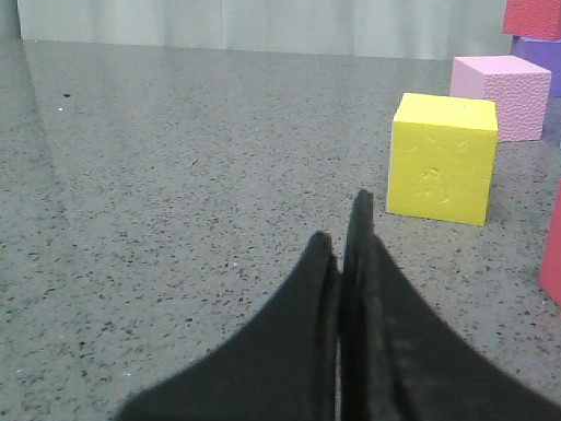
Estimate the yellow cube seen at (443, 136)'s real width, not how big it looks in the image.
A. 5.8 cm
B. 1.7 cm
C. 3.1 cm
A
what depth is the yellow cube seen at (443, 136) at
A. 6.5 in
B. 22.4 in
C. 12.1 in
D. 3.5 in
C
